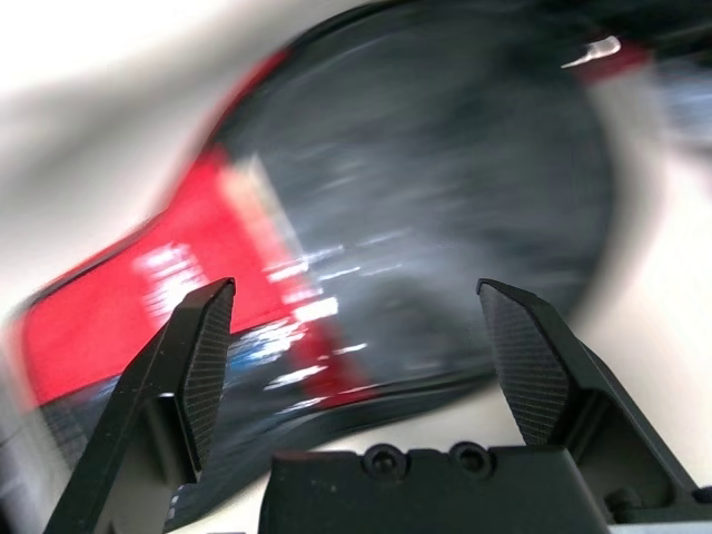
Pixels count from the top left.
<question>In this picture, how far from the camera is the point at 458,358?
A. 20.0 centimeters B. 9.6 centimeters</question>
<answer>A</answer>
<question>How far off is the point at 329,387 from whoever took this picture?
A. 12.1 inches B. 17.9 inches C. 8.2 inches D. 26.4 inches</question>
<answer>C</answer>
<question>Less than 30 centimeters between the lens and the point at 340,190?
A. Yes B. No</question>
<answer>A</answer>
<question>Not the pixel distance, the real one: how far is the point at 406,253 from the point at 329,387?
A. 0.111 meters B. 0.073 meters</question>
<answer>B</answer>
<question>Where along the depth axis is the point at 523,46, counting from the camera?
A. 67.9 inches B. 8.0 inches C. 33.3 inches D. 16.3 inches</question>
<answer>B</answer>
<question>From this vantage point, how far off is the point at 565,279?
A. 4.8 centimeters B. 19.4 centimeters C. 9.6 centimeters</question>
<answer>B</answer>
